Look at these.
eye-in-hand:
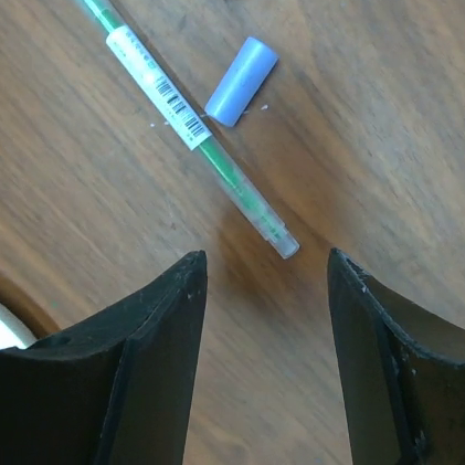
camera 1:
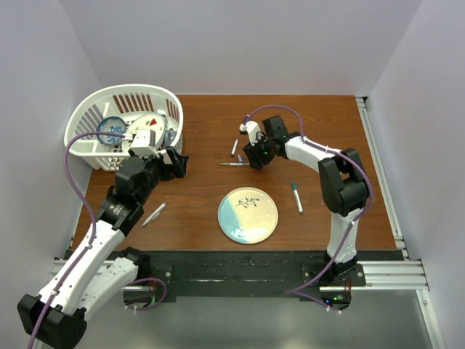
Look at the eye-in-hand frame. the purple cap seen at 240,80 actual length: 1.2 in
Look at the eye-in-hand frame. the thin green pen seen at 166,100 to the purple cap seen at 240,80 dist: 1.1 in
